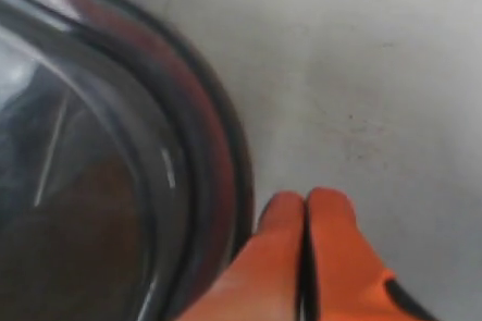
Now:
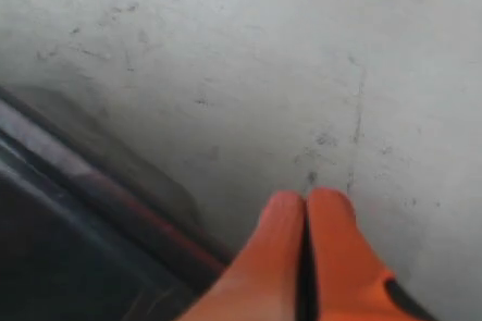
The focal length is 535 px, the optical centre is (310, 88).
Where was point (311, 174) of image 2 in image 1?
out of view
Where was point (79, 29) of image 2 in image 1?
out of view
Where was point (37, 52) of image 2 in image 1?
out of view
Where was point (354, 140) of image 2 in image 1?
out of view
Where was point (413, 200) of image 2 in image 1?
out of view
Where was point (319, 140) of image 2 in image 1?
out of view
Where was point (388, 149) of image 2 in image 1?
out of view
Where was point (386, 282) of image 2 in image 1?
on the gripper
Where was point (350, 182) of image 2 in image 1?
out of view
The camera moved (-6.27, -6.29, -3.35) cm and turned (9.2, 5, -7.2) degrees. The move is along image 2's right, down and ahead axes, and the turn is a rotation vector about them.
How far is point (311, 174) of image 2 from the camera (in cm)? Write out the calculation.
Match in image 1: out of view, so can't triangulate
Estimated depth ~ 19.7 cm
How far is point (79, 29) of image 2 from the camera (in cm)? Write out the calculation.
Match in image 1: out of view, so can't triangulate
Estimated depth ~ 22.3 cm
